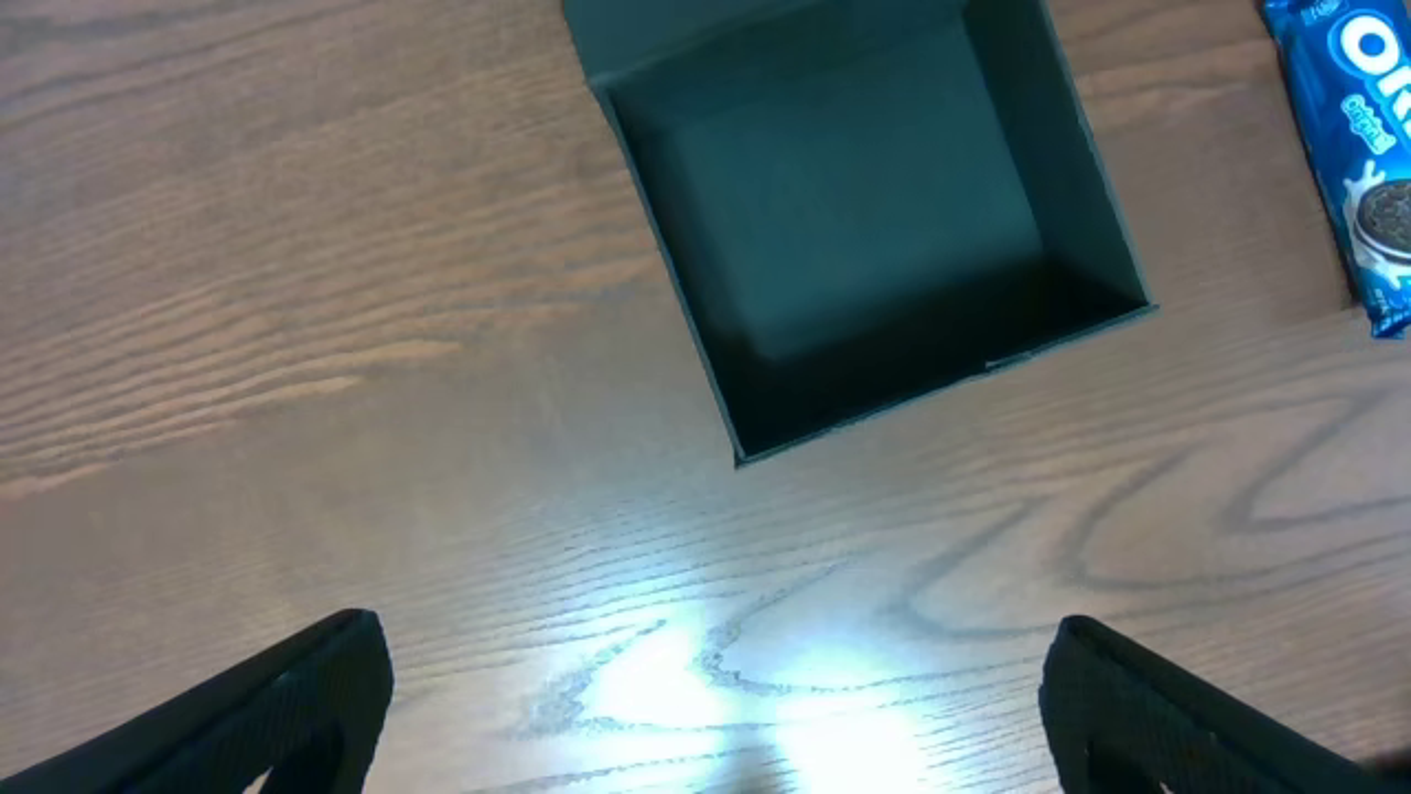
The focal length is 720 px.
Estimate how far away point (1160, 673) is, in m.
0.074
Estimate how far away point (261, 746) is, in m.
0.071
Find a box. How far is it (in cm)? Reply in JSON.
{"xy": [854, 135], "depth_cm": 38.9}
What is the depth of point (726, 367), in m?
0.397
